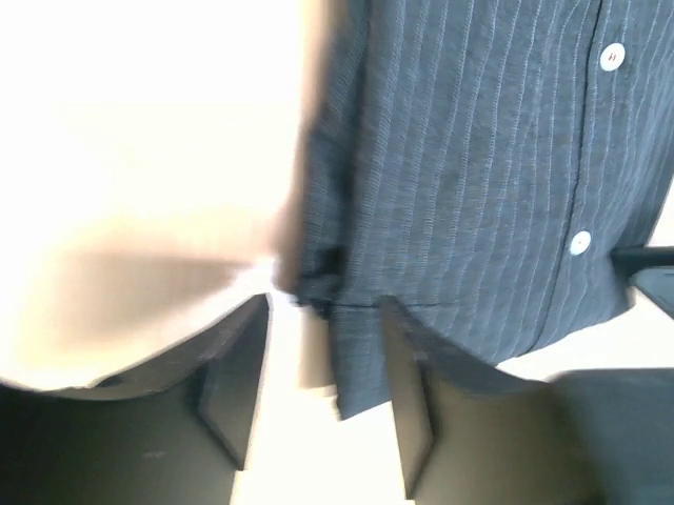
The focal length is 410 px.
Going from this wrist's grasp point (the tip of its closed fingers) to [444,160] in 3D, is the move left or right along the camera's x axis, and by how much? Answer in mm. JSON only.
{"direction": "right", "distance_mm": 46}

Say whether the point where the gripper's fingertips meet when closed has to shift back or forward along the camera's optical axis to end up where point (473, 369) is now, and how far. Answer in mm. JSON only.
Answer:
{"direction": "back", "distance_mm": 70}

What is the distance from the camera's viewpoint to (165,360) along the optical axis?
0.09 m

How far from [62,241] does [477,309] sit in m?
0.17

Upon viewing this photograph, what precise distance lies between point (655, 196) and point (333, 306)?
10.16 inches

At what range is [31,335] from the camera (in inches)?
5.10

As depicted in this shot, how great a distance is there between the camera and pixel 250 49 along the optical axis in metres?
0.14

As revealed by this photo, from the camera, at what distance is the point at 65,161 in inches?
4.74

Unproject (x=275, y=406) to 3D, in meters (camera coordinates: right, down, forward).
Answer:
(-0.030, 0.069, 0.191)

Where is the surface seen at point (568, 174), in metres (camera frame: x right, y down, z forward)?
(0.110, -0.041, 0.197)

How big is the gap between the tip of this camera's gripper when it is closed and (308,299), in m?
0.02

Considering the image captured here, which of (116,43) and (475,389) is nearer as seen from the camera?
(475,389)

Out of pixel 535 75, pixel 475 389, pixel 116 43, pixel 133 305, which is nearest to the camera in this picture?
pixel 475 389

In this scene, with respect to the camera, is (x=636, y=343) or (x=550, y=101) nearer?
(x=550, y=101)

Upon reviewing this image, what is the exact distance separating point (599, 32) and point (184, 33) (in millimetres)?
174

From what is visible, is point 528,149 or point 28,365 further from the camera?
point 528,149

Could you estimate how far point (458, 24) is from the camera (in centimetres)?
14.0

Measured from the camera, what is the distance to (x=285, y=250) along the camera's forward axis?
16.8cm

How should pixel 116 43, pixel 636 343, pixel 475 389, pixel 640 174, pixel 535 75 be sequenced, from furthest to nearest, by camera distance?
pixel 636 343
pixel 640 174
pixel 535 75
pixel 116 43
pixel 475 389

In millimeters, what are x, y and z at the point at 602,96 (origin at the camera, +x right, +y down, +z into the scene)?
(126, -78, 195)

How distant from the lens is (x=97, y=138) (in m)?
0.12

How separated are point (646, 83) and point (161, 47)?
0.770 ft

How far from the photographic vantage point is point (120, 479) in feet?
0.18

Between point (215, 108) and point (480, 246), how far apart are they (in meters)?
0.12

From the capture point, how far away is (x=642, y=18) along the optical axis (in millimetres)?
195

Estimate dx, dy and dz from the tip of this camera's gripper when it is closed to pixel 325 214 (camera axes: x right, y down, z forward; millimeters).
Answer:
(1, -33, 5)

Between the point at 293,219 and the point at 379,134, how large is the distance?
0.161ft
